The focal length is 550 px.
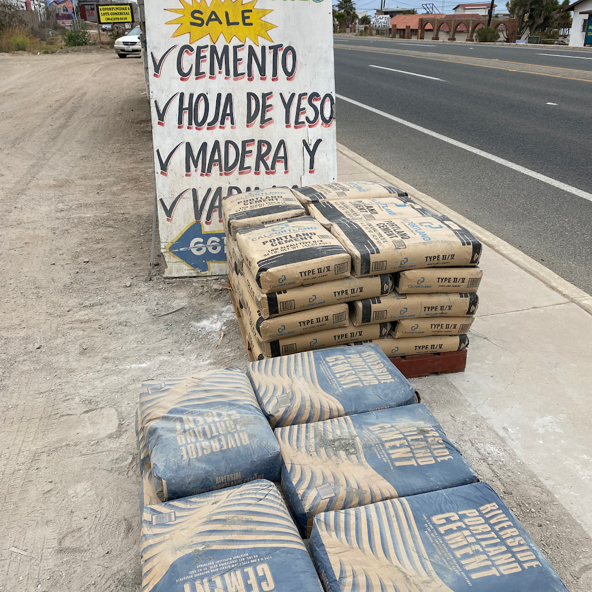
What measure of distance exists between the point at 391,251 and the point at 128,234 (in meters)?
3.75

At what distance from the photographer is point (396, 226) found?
11.4 ft

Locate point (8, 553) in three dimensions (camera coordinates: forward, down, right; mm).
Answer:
(2447, 1156, -1287)

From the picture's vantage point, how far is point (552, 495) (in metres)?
2.72

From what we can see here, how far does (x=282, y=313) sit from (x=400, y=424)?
111 centimetres

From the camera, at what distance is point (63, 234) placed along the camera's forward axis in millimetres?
6086

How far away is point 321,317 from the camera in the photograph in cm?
333

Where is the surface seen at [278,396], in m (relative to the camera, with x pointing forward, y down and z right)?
(2.64, 0.49, -0.09)

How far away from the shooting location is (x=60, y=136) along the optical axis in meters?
10.8

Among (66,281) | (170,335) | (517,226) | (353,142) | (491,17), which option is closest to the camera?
(170,335)

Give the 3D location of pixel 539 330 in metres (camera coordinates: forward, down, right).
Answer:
(4.05, 0.26, 1.81)

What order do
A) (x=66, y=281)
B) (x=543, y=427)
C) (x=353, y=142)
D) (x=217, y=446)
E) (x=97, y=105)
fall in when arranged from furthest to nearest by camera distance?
1. (x=97, y=105)
2. (x=353, y=142)
3. (x=66, y=281)
4. (x=543, y=427)
5. (x=217, y=446)

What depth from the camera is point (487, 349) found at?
3902 mm

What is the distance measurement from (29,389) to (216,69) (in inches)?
114

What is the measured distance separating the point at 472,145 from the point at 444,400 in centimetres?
700

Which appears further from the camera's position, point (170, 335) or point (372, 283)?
point (170, 335)

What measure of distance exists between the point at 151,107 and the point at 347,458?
3480 millimetres

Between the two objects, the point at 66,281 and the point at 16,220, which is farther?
the point at 16,220

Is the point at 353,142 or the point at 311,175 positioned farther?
the point at 353,142

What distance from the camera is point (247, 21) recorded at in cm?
448

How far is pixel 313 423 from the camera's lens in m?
2.47

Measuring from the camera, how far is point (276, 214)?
3.80 meters

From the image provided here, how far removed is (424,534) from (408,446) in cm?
47
